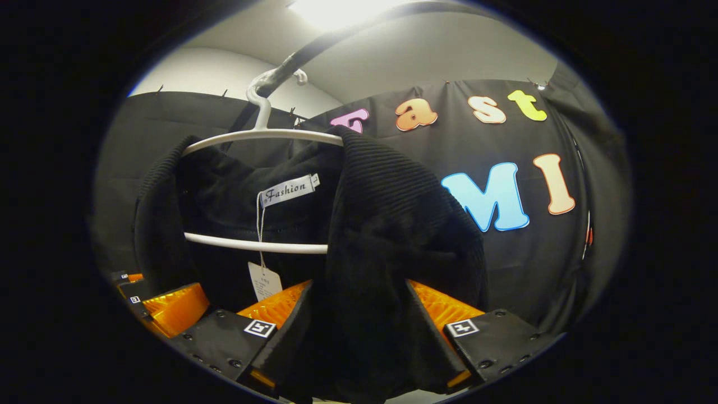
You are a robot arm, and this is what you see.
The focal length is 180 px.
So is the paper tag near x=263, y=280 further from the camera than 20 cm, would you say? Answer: no
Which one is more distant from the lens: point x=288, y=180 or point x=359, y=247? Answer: point x=288, y=180
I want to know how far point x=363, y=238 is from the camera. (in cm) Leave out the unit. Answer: 11.6
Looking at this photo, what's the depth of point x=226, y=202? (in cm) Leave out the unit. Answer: 13.3
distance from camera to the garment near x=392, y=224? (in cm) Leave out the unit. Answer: 11.7
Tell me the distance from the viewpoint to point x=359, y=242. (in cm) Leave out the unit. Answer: 11.5
